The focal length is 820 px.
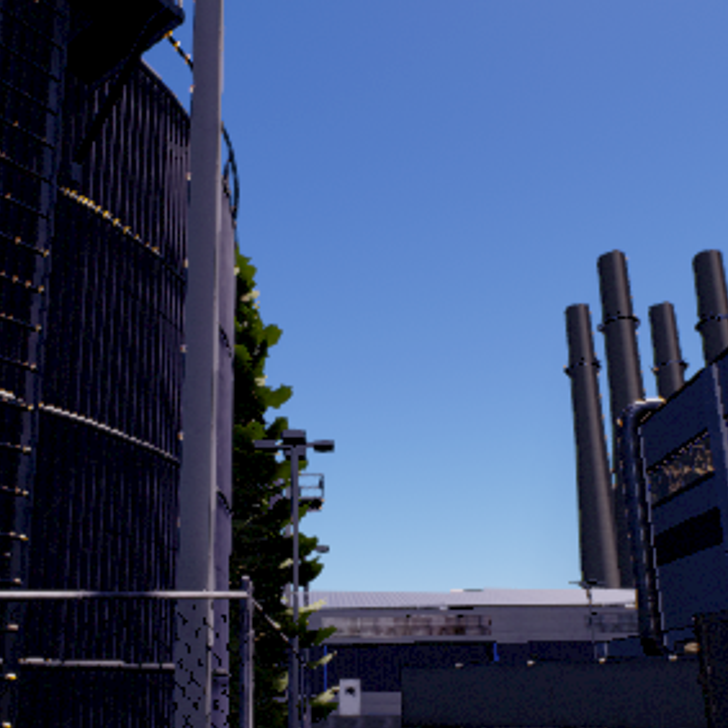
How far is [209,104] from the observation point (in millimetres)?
5558

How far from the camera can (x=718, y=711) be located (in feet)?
38.8

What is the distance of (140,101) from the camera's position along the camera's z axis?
13379 mm

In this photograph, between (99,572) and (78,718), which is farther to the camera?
(99,572)

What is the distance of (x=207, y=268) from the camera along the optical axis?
511 cm

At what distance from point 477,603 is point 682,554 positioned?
2761cm

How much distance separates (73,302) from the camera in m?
11.0

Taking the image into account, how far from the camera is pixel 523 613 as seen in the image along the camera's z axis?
6005 centimetres

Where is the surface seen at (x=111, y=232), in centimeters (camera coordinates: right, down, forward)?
(-366, -181, 1200)

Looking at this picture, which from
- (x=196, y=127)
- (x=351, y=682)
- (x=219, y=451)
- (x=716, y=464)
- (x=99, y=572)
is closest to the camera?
(x=196, y=127)

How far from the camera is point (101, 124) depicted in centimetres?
1157

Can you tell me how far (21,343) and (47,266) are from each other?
3.30ft

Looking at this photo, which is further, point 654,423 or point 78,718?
point 654,423

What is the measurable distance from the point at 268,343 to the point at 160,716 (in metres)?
18.9

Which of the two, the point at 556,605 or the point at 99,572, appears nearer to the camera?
the point at 99,572

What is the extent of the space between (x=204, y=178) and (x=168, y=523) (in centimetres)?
769

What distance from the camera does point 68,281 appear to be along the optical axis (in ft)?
36.1

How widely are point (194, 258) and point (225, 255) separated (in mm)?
11335

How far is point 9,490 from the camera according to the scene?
8.94 meters

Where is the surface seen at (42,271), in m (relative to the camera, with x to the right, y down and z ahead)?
(-4.03, -1.10, 10.28)

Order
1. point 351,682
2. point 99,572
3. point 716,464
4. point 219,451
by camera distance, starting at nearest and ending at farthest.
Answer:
1. point 99,572
2. point 219,451
3. point 716,464
4. point 351,682

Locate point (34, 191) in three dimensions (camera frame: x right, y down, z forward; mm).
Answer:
(-4326, -2180, 10912)

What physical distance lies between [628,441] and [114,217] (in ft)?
108
